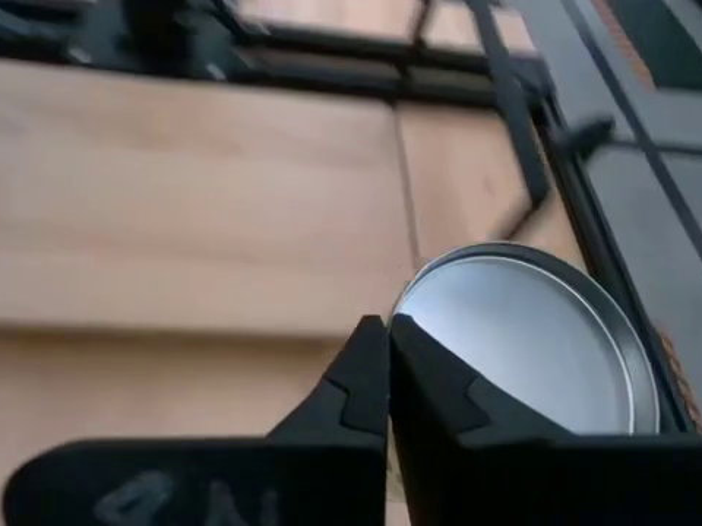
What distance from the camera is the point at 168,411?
0.273 meters

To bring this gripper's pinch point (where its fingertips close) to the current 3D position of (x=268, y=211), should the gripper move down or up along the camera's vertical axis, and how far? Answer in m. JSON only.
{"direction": "up", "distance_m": 0.052}

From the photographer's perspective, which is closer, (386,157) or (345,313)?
(345,313)

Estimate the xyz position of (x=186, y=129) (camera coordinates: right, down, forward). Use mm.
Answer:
(-116, -94, 331)

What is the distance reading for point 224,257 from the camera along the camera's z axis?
11.15 inches

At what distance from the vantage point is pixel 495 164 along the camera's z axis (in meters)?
0.435

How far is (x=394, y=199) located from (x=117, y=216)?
0.180m

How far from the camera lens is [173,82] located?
1.157ft

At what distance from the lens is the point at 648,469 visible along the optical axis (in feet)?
0.110

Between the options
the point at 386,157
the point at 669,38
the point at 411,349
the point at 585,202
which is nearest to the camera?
the point at 411,349

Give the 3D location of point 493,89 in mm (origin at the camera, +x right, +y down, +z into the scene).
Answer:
(143, -174, 474)

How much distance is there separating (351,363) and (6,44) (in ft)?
1.485

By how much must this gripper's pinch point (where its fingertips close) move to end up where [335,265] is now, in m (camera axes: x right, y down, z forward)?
(-0.019, -0.017, 0.186)

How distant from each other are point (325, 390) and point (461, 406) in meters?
0.019

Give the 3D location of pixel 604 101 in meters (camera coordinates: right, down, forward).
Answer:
(1.238, -0.789, 2.297)

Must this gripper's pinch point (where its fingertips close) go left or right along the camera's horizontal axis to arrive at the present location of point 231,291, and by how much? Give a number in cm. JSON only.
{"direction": "left", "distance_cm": 7.9}

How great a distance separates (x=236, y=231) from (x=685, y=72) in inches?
125.75

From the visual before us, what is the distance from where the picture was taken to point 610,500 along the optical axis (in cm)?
3.4

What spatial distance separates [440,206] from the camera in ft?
1.296

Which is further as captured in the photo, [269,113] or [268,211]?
[269,113]

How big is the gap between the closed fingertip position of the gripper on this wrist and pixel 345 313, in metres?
0.171

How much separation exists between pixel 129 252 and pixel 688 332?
1.797 m

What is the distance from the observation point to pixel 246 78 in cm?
40.9

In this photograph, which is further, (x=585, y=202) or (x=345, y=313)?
(x=585, y=202)

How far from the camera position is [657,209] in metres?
1.873

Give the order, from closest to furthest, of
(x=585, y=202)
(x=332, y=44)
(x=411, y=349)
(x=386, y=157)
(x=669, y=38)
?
1. (x=411, y=349)
2. (x=386, y=157)
3. (x=585, y=202)
4. (x=332, y=44)
5. (x=669, y=38)

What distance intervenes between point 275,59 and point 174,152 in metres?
0.173
